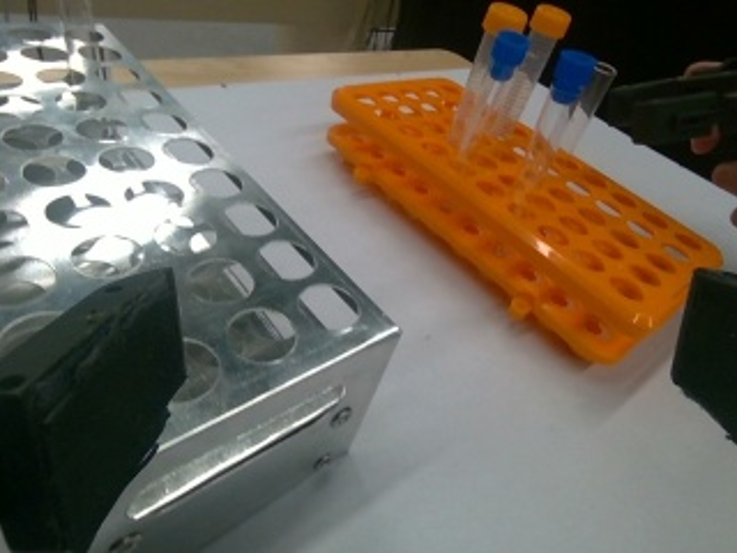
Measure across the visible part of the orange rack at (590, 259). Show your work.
Physical span ≈ 23.7 cm
Edge pixels: (331, 100), (669, 315)
Span in pixels = √((669 - 331)² + (315 - 100)²) = 401 px
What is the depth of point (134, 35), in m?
1.50
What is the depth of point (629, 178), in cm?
47.0
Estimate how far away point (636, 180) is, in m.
0.47
